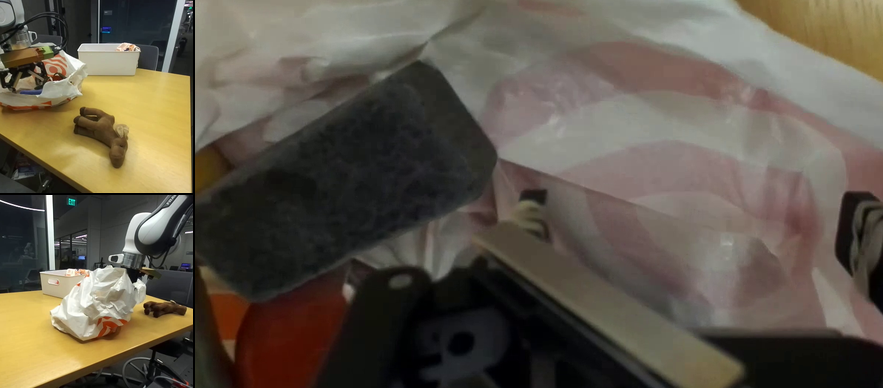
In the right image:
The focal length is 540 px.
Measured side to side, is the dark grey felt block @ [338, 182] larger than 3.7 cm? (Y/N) Y
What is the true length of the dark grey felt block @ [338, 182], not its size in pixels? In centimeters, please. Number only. 11.8
